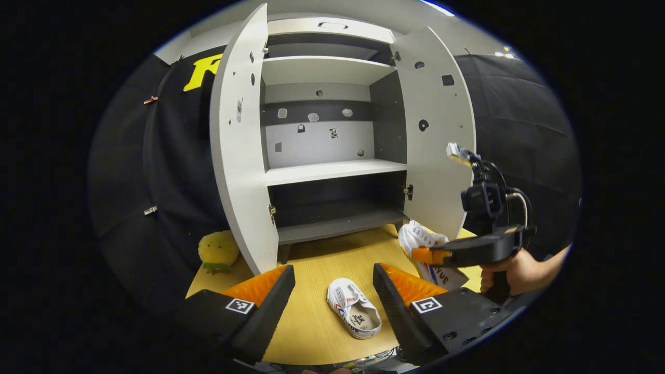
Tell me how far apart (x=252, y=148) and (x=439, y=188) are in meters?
0.467

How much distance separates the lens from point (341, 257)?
1.687ft

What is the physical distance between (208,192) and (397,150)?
2.930 feet

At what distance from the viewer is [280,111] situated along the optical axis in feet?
1.989

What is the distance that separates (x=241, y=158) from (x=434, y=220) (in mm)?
497

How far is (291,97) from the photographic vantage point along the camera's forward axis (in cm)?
59.9

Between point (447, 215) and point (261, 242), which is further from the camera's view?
point (447, 215)

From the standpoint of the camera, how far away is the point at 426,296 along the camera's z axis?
0.072 meters

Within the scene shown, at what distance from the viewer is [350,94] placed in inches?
25.81

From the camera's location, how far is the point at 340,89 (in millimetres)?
639

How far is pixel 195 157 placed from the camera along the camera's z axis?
1.979ft

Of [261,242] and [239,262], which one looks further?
[239,262]

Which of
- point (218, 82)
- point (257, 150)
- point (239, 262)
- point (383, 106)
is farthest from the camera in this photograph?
point (383, 106)

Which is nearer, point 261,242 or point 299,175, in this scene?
point 261,242

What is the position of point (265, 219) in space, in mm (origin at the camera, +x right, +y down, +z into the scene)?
(-146, 78, 340)

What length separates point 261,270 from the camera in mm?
224

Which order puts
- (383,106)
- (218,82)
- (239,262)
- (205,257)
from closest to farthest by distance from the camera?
(218,82) < (205,257) < (239,262) < (383,106)

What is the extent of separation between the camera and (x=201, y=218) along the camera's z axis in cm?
67.8

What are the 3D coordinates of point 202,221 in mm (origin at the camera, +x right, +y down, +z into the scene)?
(-700, 198, 683)

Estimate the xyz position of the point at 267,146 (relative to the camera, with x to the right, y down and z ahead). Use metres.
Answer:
(-0.266, -0.200, 0.631)

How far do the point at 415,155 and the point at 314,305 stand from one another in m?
0.561

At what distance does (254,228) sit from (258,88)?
38.9 centimetres

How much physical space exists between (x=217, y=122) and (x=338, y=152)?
1.971 feet
